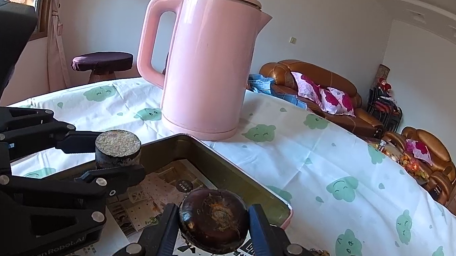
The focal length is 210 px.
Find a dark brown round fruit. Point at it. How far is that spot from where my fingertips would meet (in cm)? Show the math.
Where the fingertips would meet: at (213, 212), depth ≈ 12.9 cm
Dark brown round fruit: at (214, 220), depth ≈ 10.6 cm
Ahead = object depth - fingertip depth = 10.6 - 12.9 = -2.3 cm
Right of the fingertips ≈ 0.0 cm
Down from the fingertips ≈ -0.2 cm
Straight-line distance = sqrt(ahead^2 + right^2 + down^2) = sqrt((-2.3)^2 + 0.0^2 + (-0.2)^2) = 2.3 cm
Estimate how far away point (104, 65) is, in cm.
150.8
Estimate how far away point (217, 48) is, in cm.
25.5
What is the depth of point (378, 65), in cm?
292.9
